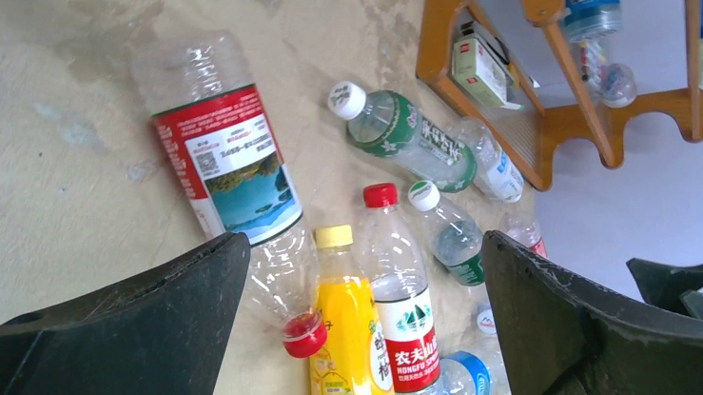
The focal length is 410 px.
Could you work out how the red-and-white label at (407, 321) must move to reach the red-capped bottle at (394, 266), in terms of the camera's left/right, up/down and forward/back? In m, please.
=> Left 0.012 m, up 0.050 m, forward 0.000 m.
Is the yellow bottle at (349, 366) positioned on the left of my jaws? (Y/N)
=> Y.
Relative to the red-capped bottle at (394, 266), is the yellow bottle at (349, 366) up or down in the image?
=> Down.
